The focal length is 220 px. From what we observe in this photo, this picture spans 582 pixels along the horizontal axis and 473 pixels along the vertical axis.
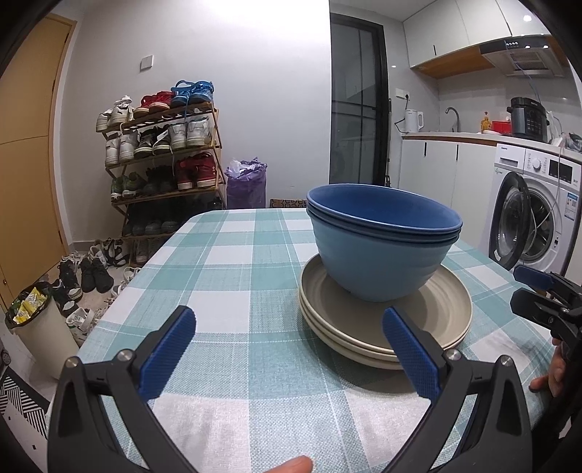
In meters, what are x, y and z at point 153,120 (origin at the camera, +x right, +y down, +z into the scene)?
(-0.764, -0.680, 0.953)

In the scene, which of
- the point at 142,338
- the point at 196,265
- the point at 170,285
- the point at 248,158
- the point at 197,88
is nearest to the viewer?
the point at 142,338

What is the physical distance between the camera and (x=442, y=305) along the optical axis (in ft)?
0.677

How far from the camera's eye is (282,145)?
4.028 feet

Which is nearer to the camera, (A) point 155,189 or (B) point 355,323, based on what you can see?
(B) point 355,323

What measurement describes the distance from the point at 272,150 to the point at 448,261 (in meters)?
1.128

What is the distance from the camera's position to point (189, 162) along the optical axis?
0.958m

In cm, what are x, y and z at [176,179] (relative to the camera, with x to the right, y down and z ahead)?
(-57.9, -31.9, 101.4)

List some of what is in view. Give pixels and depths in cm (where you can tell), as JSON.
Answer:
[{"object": "table", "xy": [233, 262], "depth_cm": 34.5}, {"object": "shoe rack", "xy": [164, 153], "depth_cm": 90.6}, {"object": "purple bag", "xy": [246, 184], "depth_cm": 98.2}, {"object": "bin", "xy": [40, 324]}, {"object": "washing machine", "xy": [527, 215]}]

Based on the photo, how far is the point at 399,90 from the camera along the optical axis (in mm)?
1652

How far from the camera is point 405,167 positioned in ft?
6.174

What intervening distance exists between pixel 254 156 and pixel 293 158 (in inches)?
9.07

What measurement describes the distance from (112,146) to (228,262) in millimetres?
1080

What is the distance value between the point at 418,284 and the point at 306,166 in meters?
1.220

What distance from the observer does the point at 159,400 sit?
12.1 centimetres

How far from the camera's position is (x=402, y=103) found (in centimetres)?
170.6

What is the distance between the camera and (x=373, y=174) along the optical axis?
6.674 feet

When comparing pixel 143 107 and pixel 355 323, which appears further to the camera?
pixel 143 107
